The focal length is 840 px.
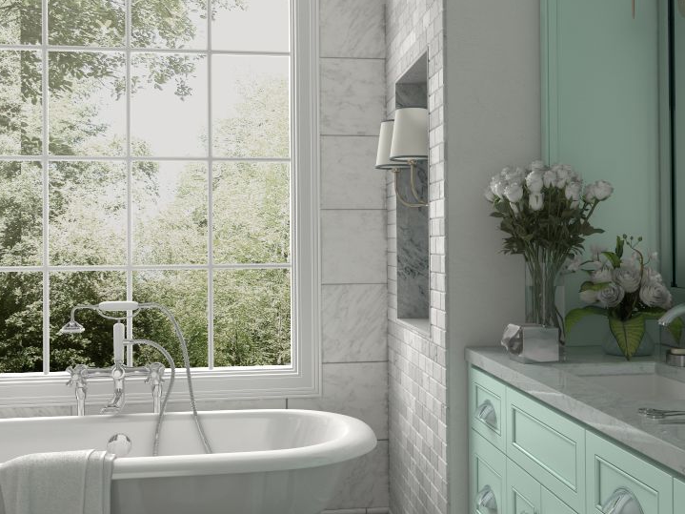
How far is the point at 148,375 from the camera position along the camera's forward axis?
3885mm

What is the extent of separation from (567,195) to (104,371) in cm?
228

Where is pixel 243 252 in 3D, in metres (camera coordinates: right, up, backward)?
(-1.07, 0.05, -9.16)

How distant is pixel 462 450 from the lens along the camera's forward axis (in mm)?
2998

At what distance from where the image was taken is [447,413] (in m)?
2.99

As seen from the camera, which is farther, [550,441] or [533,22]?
[533,22]

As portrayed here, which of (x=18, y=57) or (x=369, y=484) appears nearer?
(x=369, y=484)

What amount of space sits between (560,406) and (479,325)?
928 millimetres

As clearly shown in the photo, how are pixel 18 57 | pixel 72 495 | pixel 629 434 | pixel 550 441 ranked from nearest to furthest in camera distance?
pixel 629 434, pixel 550 441, pixel 72 495, pixel 18 57

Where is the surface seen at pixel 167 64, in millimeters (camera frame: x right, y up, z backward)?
(-1871, 2058, -9043)

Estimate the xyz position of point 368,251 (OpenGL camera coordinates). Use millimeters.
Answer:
(128, 29, -4170)

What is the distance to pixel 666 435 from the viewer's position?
5.28 feet

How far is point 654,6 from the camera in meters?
3.00

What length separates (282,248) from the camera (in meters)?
9.21

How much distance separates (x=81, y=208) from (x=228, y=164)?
159 cm

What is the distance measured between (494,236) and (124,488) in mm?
1584

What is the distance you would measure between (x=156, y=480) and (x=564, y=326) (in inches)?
59.8

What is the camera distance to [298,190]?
162 inches

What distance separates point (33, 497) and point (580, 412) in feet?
6.22

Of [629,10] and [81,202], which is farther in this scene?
[81,202]

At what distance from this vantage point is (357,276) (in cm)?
417

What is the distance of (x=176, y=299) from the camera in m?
9.09

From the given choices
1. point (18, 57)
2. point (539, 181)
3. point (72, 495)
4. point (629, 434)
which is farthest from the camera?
point (18, 57)
